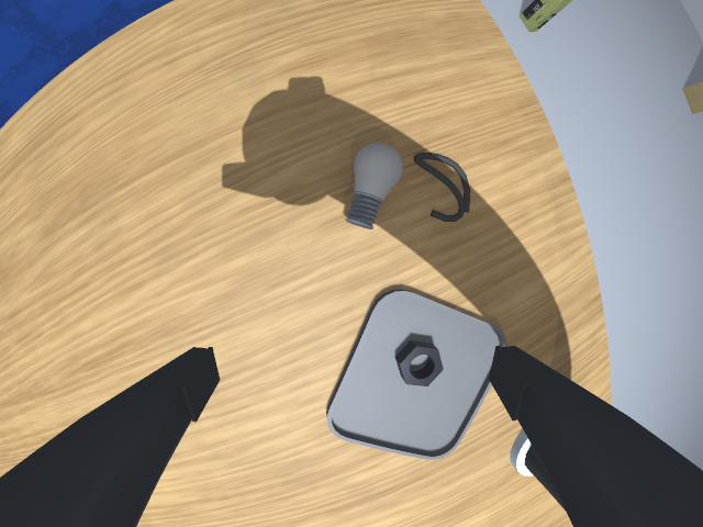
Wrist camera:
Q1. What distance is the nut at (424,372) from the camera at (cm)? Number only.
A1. 29.9

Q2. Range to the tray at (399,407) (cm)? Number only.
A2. 30.9

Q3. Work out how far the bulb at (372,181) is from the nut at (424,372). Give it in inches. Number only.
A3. 7.3

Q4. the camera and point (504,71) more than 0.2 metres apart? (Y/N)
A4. Y

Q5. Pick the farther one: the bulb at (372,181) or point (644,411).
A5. point (644,411)

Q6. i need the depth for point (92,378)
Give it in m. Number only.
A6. 0.274

